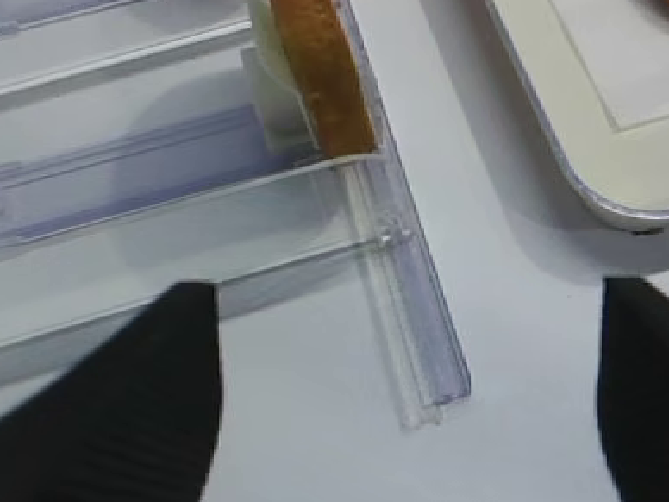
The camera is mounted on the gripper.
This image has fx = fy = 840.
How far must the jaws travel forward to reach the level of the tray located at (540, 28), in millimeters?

266 mm

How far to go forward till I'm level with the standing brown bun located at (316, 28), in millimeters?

159 mm

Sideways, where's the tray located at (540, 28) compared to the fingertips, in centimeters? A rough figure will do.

right: 6 cm

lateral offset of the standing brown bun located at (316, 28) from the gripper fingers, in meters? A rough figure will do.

left: 0.03 m

